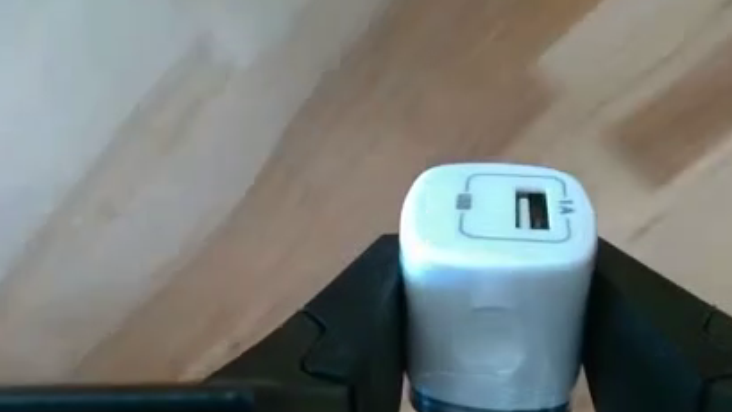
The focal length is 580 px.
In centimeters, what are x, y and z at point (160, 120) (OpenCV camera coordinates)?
(-4.8, -2.0, 14.2)

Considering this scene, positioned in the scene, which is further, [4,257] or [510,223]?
[4,257]

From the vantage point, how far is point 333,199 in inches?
5.69

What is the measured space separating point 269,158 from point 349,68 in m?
0.03

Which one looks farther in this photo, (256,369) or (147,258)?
(147,258)

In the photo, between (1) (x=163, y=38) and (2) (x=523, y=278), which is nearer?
(2) (x=523, y=278)

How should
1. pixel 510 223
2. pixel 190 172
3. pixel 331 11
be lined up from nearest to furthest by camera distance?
pixel 510 223, pixel 331 11, pixel 190 172

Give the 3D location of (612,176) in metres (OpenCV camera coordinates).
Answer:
(0.058, -0.007, 0.131)

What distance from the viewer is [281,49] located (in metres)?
0.13

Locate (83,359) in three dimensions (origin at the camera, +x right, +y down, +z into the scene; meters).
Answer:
(-0.080, 0.044, 0.178)

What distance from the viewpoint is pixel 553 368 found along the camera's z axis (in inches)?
3.41

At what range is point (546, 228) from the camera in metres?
0.09

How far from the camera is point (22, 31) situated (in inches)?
5.38

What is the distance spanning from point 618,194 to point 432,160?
0.04 m

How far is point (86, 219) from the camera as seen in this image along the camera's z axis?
15.7cm

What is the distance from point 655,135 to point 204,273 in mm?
118

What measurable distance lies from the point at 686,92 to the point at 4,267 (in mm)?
179

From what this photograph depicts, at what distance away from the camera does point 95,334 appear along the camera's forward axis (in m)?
0.17

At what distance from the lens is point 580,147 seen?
129mm

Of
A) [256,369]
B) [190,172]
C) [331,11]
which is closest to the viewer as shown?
[256,369]

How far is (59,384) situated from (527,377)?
156 mm

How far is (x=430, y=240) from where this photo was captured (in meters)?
0.09
